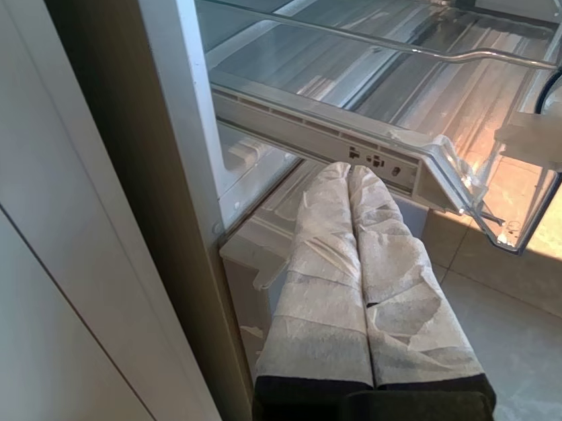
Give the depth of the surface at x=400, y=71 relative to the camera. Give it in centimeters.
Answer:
51.7cm
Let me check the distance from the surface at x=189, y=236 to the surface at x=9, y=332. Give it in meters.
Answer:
0.137m
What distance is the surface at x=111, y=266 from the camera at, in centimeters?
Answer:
30.9cm
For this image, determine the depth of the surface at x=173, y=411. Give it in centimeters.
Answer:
48.3cm
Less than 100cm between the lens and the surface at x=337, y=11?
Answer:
yes
